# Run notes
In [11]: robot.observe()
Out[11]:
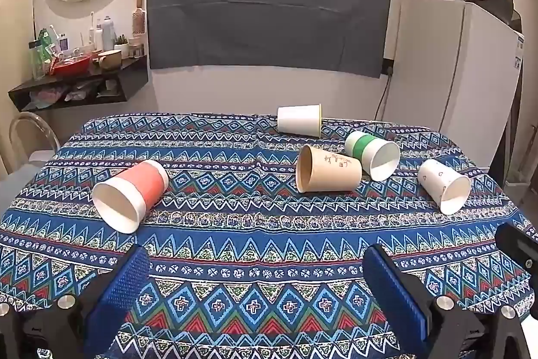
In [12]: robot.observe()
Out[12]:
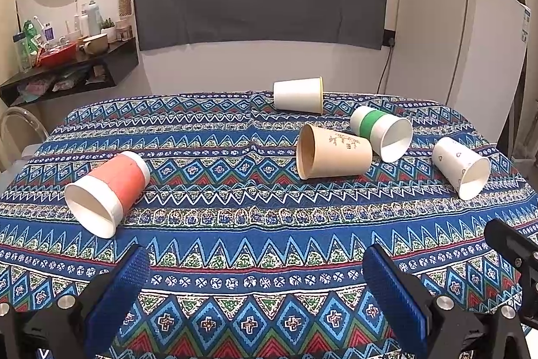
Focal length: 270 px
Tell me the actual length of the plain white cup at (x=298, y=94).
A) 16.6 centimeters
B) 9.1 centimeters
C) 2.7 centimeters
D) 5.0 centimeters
B
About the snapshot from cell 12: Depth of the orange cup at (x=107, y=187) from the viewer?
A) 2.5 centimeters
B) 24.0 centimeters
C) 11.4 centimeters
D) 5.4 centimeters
B
